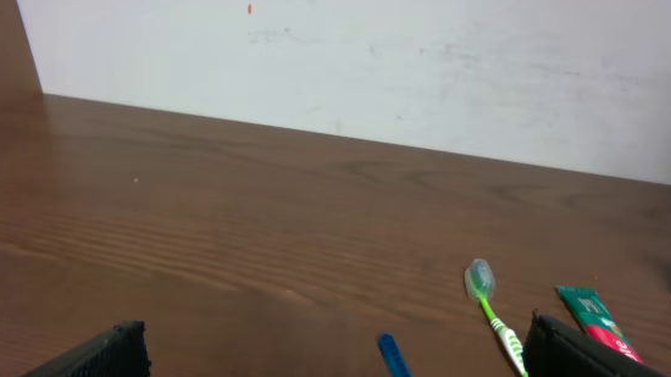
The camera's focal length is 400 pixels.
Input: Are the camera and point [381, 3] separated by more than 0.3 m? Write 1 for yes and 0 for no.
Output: 1
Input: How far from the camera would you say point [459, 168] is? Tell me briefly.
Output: The camera's distance to point [459, 168] comes out to 0.569 m.
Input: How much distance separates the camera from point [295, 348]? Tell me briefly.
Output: The z-distance from the camera to point [295, 348] is 0.284 m.
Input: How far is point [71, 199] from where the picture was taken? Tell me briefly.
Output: Point [71, 199] sits 0.409 m from the camera.
